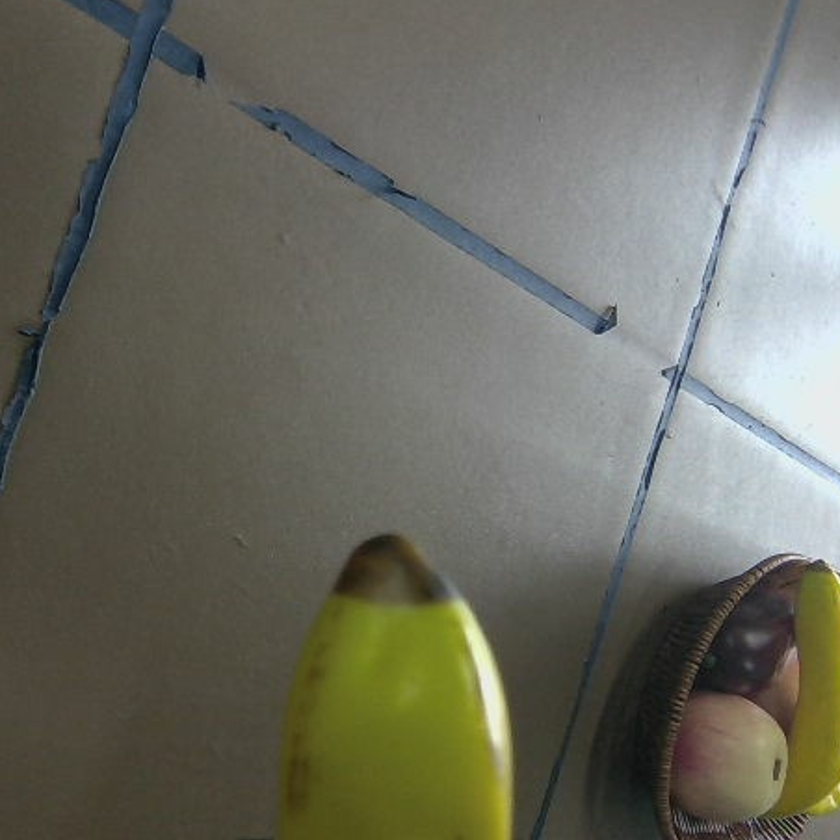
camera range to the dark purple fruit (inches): 22
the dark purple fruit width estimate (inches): 2
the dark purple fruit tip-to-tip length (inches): 3
